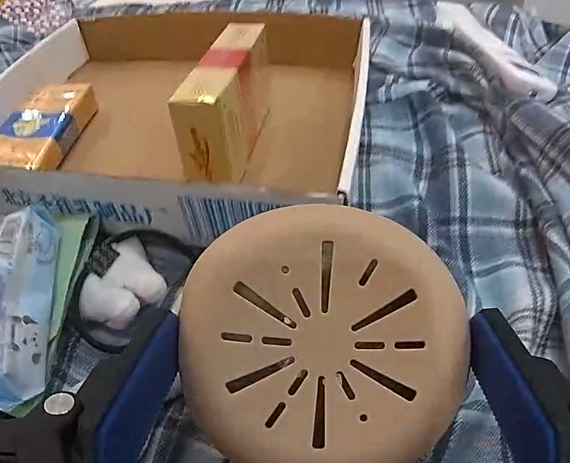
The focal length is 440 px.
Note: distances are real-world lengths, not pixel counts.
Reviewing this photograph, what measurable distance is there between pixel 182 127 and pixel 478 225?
0.487 ft

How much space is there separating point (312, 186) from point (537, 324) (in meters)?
0.127

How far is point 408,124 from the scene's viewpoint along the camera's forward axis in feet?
0.852

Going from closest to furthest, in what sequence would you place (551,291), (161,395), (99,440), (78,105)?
(99,440) < (161,395) < (551,291) < (78,105)

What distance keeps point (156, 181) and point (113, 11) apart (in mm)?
337

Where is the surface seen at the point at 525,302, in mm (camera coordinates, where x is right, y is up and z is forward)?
(100, -32, 165)

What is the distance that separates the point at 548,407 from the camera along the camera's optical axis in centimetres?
6.9

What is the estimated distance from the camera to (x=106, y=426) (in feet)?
0.238

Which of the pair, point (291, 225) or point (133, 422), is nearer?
point (133, 422)

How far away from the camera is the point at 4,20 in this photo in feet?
1.190

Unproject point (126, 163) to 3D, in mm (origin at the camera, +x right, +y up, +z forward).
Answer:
(-92, 38, 243)

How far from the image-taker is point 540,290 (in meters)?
0.168

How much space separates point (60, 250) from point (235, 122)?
10.1 cm

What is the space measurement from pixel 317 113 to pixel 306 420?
0.676ft

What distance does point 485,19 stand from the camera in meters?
0.352

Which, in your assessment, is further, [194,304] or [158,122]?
[158,122]

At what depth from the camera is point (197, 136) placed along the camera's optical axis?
0.190m

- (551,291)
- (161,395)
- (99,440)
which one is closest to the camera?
(99,440)

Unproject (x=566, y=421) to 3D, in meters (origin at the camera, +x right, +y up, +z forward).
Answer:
(0.050, -0.037, 0.064)

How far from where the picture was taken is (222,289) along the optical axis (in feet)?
0.368

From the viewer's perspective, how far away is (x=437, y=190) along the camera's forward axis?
218 mm

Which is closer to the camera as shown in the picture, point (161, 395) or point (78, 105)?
point (161, 395)

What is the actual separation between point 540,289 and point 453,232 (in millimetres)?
53
